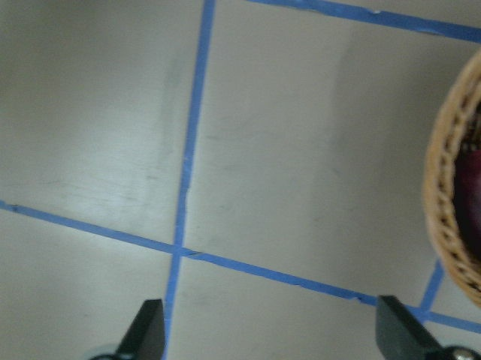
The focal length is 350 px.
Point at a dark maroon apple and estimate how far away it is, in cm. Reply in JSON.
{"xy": [468, 163], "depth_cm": 22.9}
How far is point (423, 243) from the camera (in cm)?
30.3
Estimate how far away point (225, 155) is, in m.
0.311
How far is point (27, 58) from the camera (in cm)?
31.7
